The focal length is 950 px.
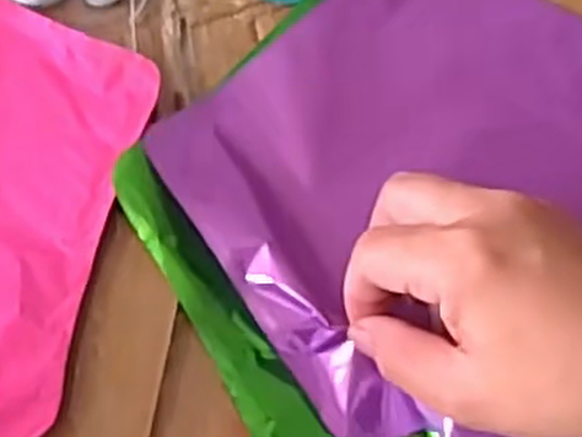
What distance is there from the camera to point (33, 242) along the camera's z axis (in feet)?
1.249

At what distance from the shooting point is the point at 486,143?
0.388m

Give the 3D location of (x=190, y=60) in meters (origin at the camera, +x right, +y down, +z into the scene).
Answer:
(-0.044, -0.069, 0.420)

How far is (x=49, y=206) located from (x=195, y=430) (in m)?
0.109

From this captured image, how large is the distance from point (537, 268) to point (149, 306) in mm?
159

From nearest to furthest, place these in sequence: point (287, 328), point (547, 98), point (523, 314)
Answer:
point (523, 314), point (287, 328), point (547, 98)

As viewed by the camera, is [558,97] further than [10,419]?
Yes

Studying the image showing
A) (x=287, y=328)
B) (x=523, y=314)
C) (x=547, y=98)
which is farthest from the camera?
(x=547, y=98)

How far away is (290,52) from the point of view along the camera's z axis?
0.409 m

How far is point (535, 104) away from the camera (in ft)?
1.308

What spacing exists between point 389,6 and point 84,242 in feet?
0.539

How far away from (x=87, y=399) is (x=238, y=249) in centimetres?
8.1

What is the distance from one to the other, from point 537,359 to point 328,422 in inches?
3.92

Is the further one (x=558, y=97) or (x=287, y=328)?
(x=558, y=97)

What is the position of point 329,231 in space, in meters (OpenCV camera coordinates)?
(0.015, 0.005, 0.366)

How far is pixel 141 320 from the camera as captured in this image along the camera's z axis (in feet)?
1.219

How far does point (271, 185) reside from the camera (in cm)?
37.8

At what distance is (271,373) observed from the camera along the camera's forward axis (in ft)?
1.193

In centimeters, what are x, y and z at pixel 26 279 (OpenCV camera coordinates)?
(-10.4, 2.4, 37.4)

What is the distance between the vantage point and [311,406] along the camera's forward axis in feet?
1.175

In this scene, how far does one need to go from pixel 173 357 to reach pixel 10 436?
67 millimetres

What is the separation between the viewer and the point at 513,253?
0.286 meters
